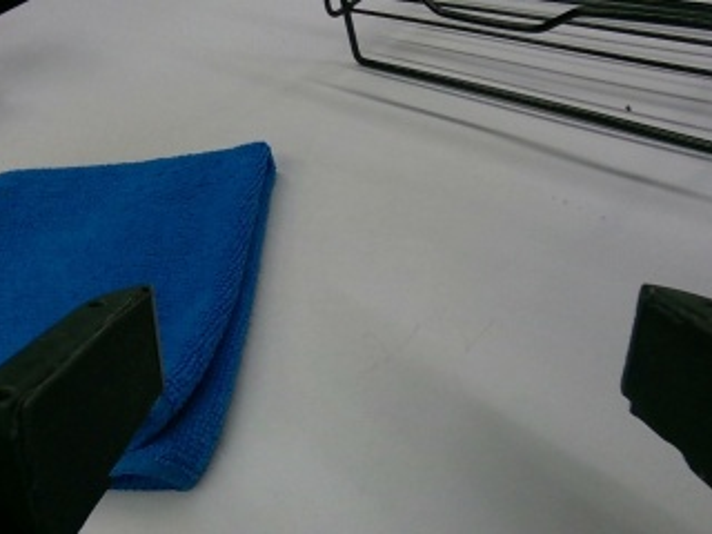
**What is the distance between the camera and the spot at pixel column 81, row 63? A rough figure will do. Use a full sentence.**
In camera coordinates, the spot at pixel column 81, row 63 has a depth of 0.39 m.

**Looking at this photo, what's the depth of the spot at pixel column 323, row 421? A rough figure will do. Use a full sentence.**
The camera sees the spot at pixel column 323, row 421 at a depth of 0.15 m.

**How far is the cloth @ column 85, row 254 from me, looking through this camera? A rough figure will do. Use a full sentence.**
The estimated depth of the cloth @ column 85, row 254 from the camera is 0.21 m.

**Distance of the spot at pixel column 546, row 292 from the lens? A rough figure will do. Use a full sentence.**
The distance between the lens and the spot at pixel column 546, row 292 is 0.17 m.

**Distance of the spot at pixel column 624, row 481 from camera < 0.3 m?**
yes

**How far is the cloth @ column 85, row 254 located from the spot at pixel column 54, row 490? A rough figure will do. Use a full sentence.**
As the crow flies, the cloth @ column 85, row 254 to the spot at pixel column 54, row 490 is 0.18 m.

**Find the depth of the spot at pixel column 183, row 63. A rough figure will do. Use a full sentence.**
The scene depth at the spot at pixel column 183, row 63 is 0.35 m.

**Compute the norm of the vector from the spot at pixel column 323, row 421 to the spot at pixel column 624, row 481. A rough figure will do. Use a full sentence.**
The spot at pixel column 323, row 421 and the spot at pixel column 624, row 481 are 0.09 m apart.

